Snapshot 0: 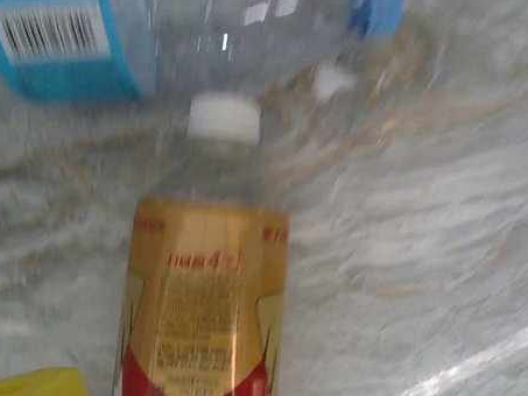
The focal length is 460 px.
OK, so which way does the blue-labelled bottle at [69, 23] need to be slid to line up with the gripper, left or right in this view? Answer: right
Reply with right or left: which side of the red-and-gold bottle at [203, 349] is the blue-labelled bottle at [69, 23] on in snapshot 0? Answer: left
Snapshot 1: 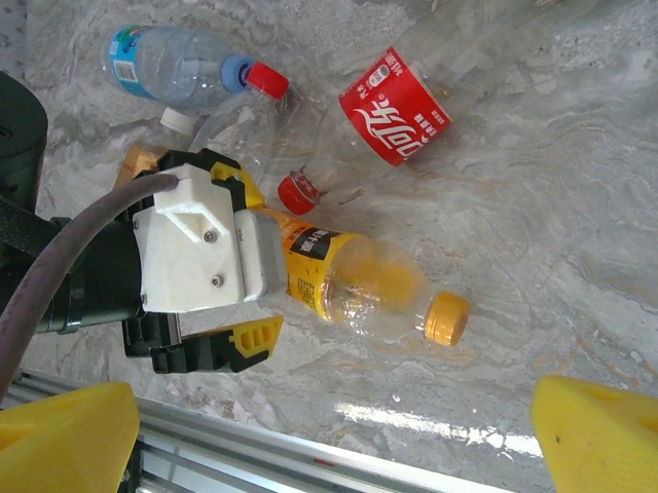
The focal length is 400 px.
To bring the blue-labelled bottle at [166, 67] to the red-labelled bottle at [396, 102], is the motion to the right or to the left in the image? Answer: right
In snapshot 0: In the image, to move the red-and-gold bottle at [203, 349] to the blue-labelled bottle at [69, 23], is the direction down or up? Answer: up
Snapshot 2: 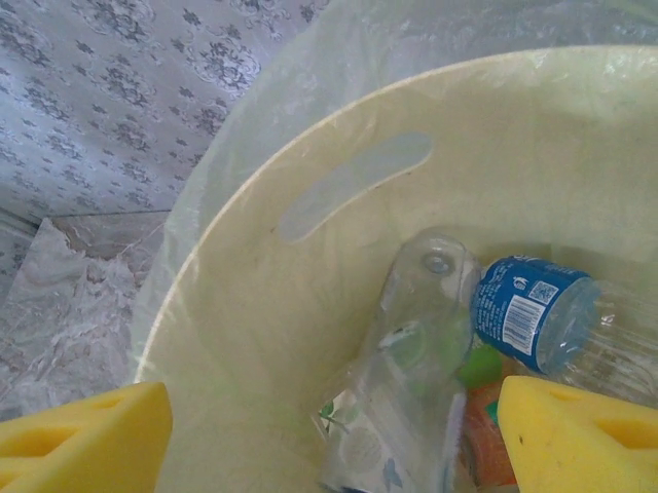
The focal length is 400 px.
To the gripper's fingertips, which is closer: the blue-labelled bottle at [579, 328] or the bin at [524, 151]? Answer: bin
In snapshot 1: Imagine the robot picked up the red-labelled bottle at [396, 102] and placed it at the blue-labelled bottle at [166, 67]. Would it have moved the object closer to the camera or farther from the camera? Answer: farther
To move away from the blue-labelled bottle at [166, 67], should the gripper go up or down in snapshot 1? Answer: down
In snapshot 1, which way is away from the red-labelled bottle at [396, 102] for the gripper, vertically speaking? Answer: down
